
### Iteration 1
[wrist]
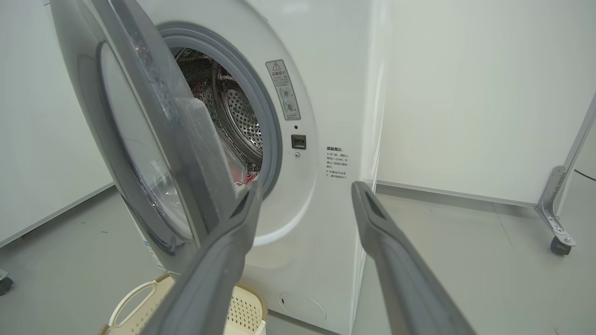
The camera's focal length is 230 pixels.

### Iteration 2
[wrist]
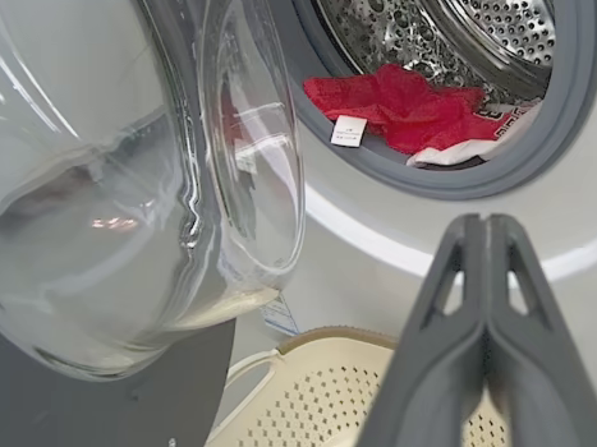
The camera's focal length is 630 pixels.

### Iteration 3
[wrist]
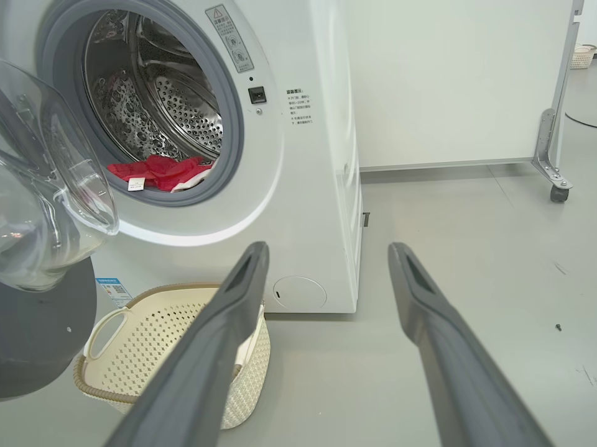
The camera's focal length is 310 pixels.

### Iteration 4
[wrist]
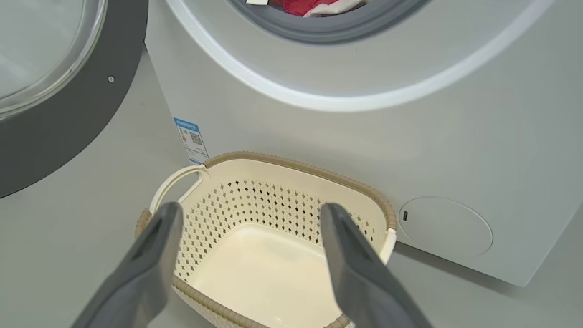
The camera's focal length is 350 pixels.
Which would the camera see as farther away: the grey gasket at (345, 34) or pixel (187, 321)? Pixel (187, 321).
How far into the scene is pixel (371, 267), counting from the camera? 8.2 cm.
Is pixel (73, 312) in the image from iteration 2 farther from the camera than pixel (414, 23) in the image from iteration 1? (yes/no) No.
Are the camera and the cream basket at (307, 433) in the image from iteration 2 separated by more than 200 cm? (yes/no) No.
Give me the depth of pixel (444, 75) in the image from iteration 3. 79.3 cm.
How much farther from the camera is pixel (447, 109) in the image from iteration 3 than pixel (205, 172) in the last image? 36.7 cm.
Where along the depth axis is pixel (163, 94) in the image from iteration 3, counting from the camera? 69.5 cm.
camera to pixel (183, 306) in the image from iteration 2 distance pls 31.1 cm.
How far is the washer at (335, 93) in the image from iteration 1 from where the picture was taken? 24.6 cm.
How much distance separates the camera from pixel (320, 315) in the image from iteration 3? 60.7 cm.
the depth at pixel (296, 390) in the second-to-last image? 49.2 cm.
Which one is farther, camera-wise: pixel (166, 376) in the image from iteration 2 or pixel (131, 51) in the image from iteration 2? Pixel (166, 376) in the image from iteration 2.
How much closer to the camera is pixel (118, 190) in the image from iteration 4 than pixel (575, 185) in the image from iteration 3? 15.2 cm.
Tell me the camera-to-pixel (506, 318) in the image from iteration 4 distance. 42.4 cm.
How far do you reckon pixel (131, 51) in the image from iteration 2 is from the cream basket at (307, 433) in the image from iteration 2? 45.5 cm.
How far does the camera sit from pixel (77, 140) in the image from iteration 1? 82.1 cm.
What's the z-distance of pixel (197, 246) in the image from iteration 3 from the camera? 53.8 cm.
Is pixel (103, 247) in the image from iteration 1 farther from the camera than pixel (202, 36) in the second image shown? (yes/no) Yes.
